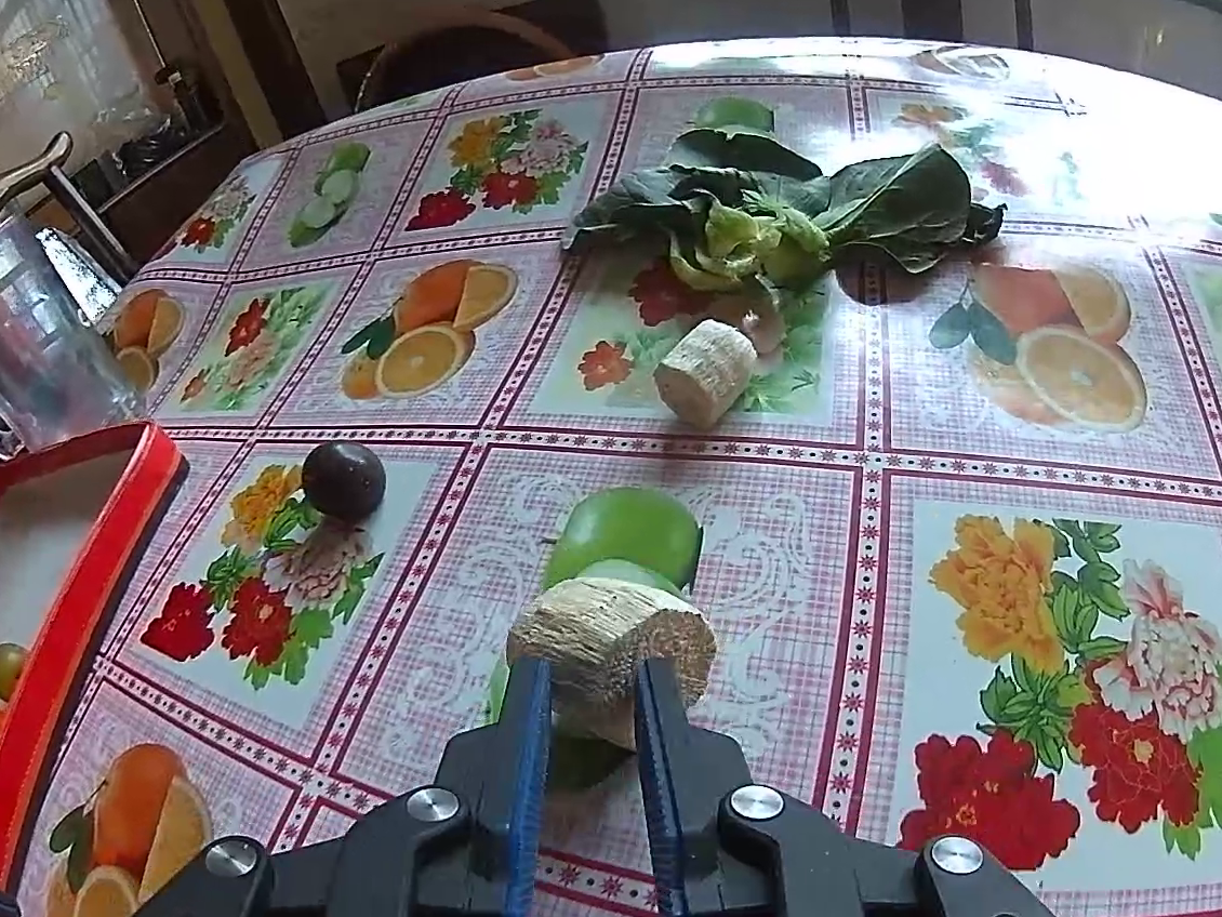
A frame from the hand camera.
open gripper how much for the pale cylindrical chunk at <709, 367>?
roughly 3.2cm
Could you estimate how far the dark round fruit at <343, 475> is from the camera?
20.2cm or so.
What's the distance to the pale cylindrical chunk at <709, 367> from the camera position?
Depth: 18.5cm.
